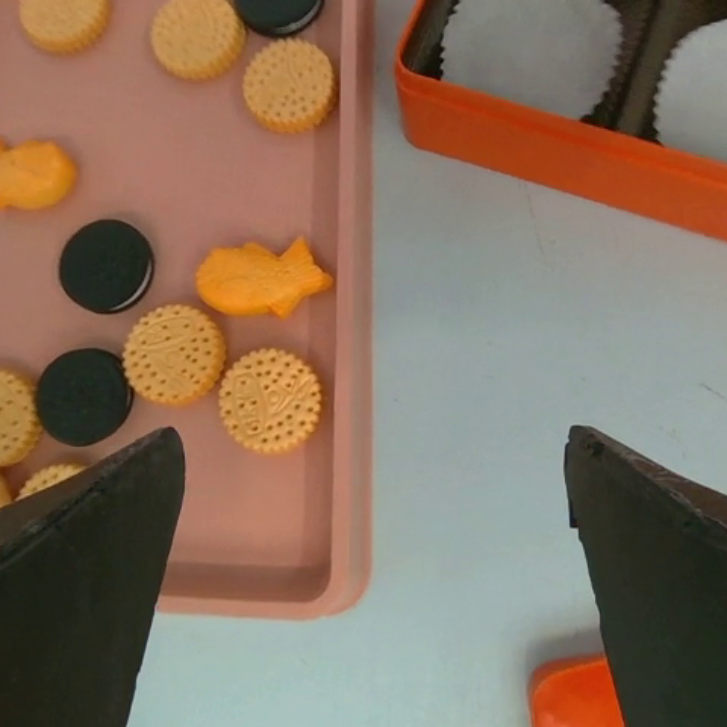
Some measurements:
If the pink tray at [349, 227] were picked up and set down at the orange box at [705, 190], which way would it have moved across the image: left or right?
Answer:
Right.
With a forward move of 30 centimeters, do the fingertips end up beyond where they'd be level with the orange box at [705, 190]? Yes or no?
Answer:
Yes.
